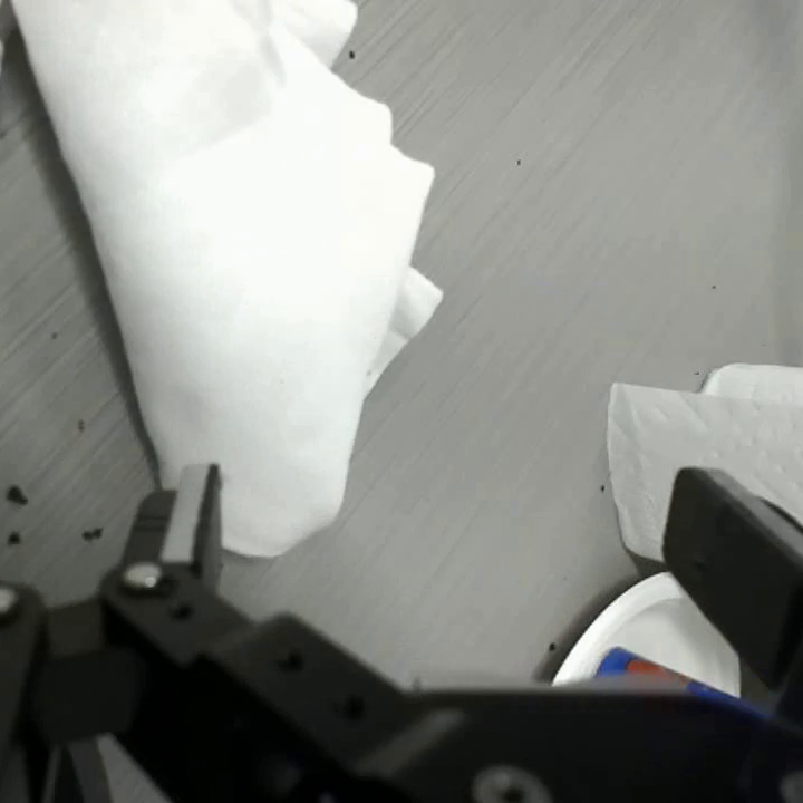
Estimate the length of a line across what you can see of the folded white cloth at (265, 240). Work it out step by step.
Physical span ≈ 10.1 cm
Edge pixels: (108, 290), (429, 189)
Apparent span = √((429 - 108)² + (290 - 189)²) = 337 px
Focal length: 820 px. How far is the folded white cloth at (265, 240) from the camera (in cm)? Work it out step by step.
Distance from the camera = focal length × physical span / apparent span = 820 × 10.1 / 337 = 24.6 cm
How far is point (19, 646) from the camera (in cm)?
9.8
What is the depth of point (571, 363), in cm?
39.5
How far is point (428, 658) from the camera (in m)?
0.369
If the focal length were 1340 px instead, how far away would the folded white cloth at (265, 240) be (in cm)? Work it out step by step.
Distance from the camera = focal length × physical span / apparent span = 1340 × 10.1 / 337 = 40.2 cm
